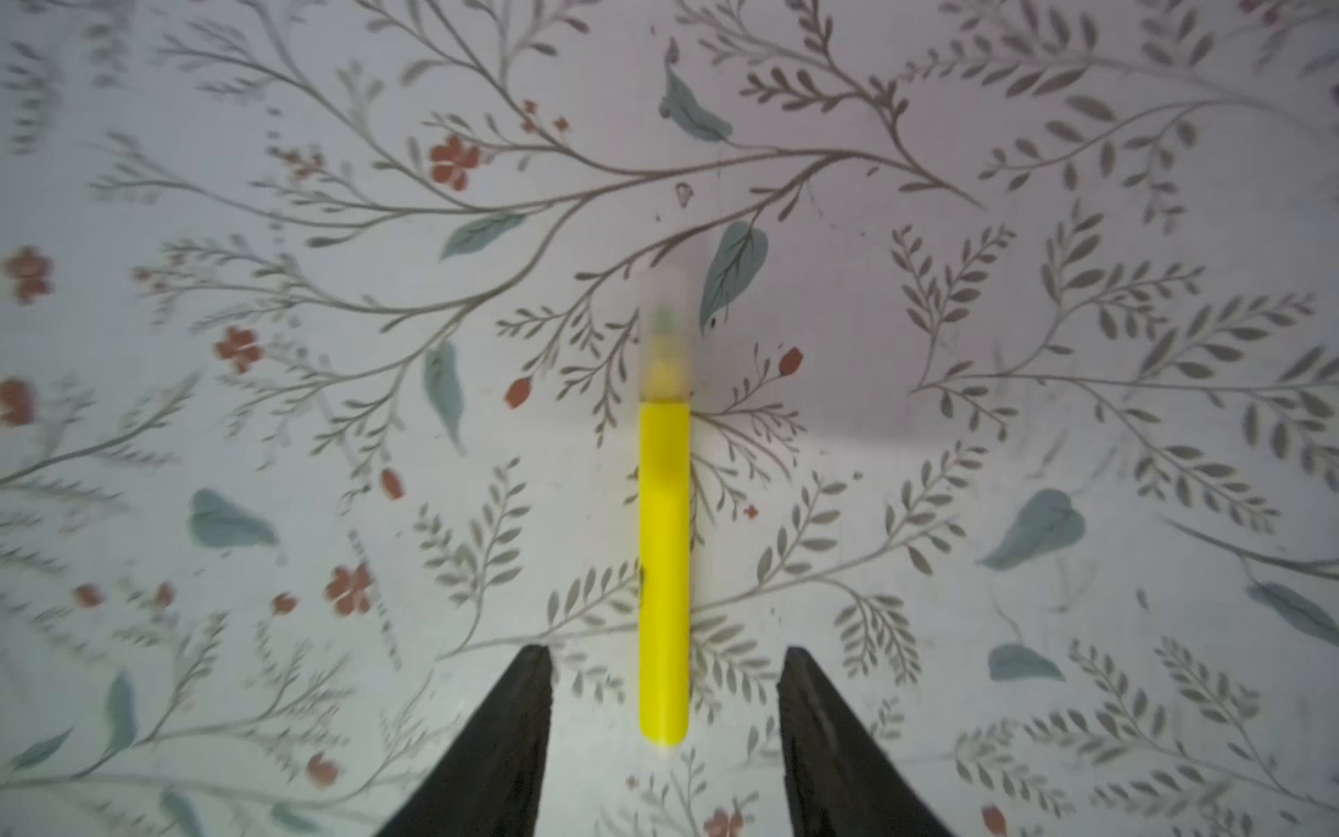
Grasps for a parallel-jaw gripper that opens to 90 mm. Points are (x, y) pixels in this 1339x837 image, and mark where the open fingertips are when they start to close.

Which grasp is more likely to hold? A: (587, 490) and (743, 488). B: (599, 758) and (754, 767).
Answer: A

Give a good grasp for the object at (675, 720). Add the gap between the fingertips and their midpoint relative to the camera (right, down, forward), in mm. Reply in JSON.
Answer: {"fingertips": [[607, 564], [723, 566]], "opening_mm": 36, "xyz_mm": [0, 46, 144]}

